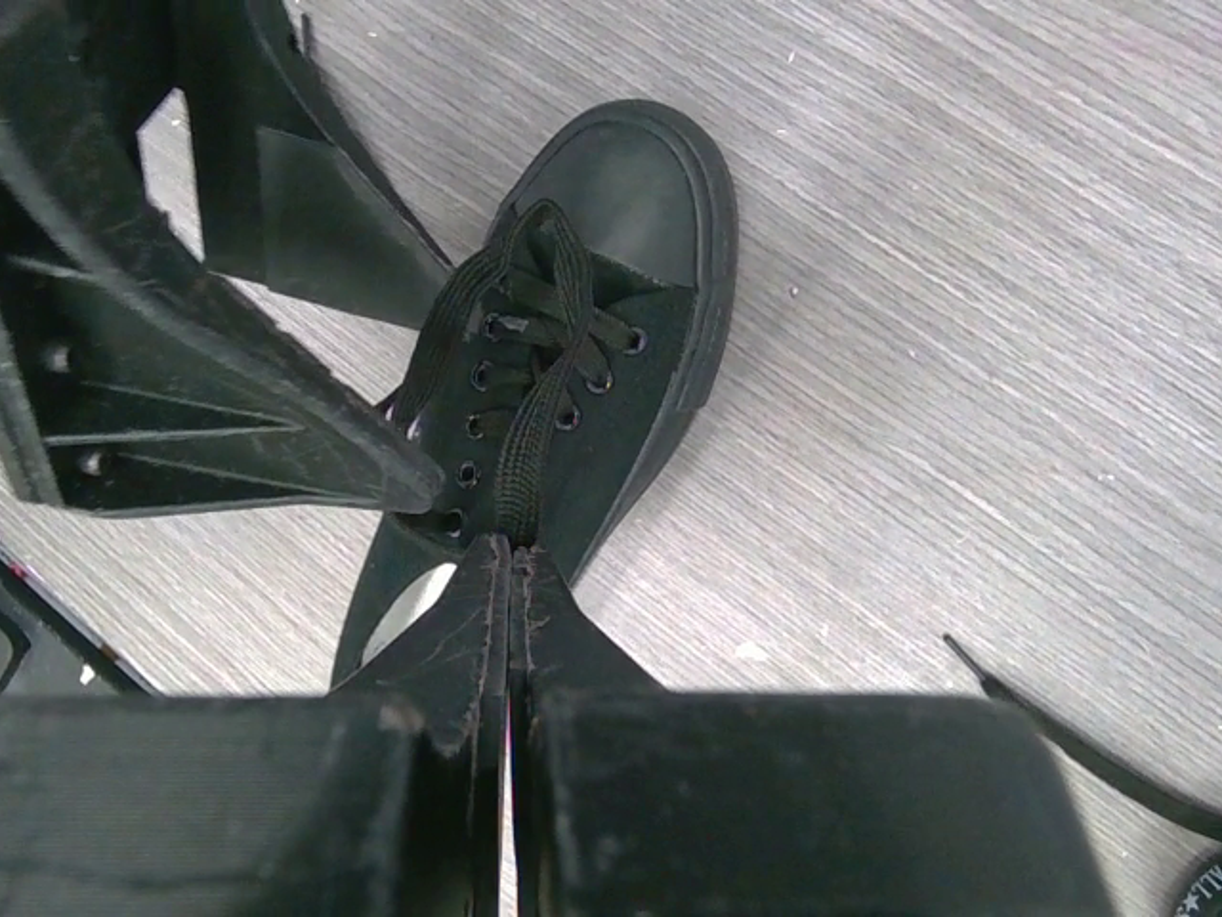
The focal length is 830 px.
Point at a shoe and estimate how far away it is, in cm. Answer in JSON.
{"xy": [571, 344], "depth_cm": 26.3}
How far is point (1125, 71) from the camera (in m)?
0.254
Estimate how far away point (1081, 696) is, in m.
0.277
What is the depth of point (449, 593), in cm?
11.2
